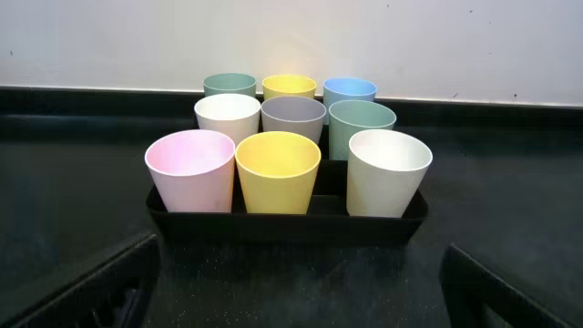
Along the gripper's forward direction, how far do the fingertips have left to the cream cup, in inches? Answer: approx. 5.8 inches
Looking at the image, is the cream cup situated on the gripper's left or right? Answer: right
